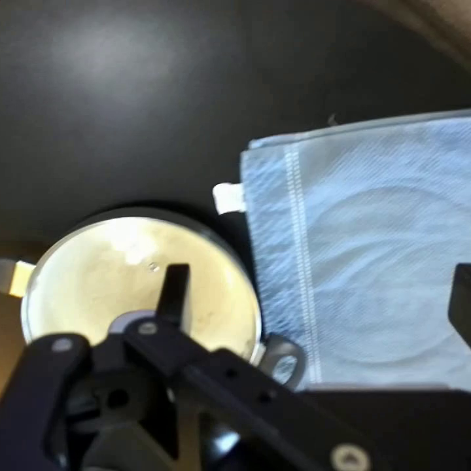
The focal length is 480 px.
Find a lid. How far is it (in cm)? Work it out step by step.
Position in the image: (98, 273)
Opposite edges: (32, 274), (254, 292)
Apparent span = sqrt((254 - 32)^2 + (292 - 274)^2) = 223 px
Physical span: about 24.9 cm
Depth = focal length * physical span / apparent span = 480 * 24.9 / 223 = 53.6 cm
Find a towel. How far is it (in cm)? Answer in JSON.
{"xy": [392, 198], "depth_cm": 56.9}
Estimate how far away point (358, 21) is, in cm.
50.7
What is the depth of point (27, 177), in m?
0.555
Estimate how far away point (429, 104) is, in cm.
54.0
